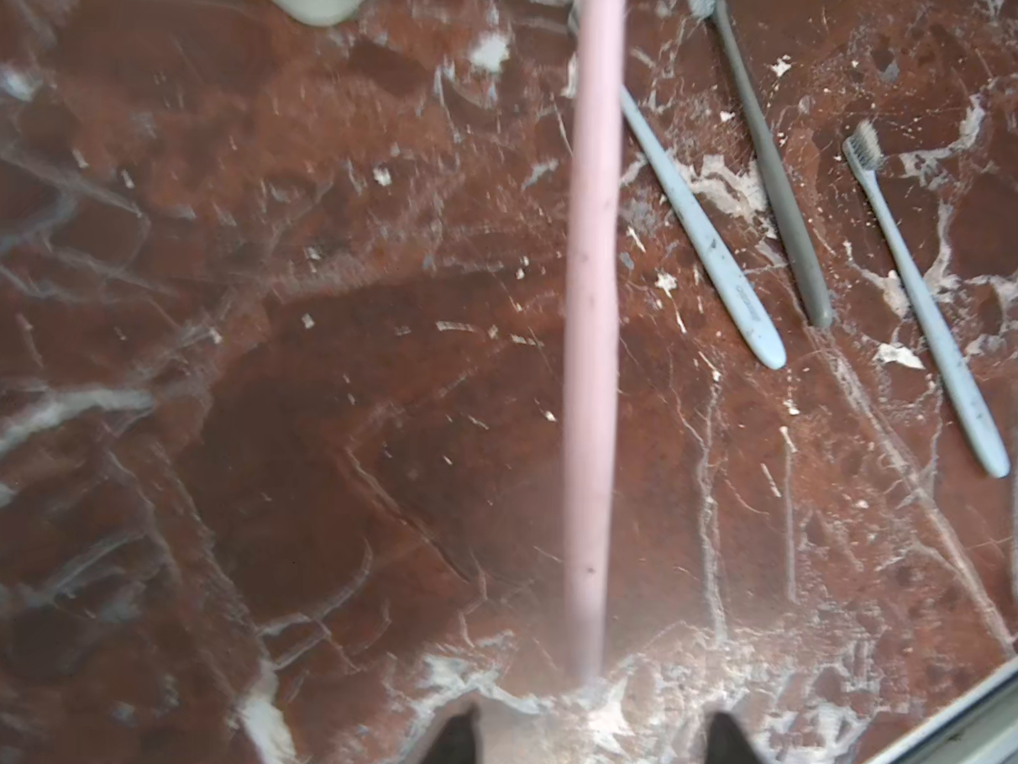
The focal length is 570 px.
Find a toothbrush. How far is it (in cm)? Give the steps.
Location: (864, 155)
Edges: (854, 131), (997, 477)
Apparent size = √((997 - 854)² + (477 - 131)²) = 374 px
True size ≈ 18.3 cm
Distance from the camera = focal length × true size / apparent size = 570 × 18.3 / 374 = 27.9 cm
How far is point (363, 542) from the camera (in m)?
0.206
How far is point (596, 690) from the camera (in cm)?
22.0
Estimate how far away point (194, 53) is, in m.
0.219
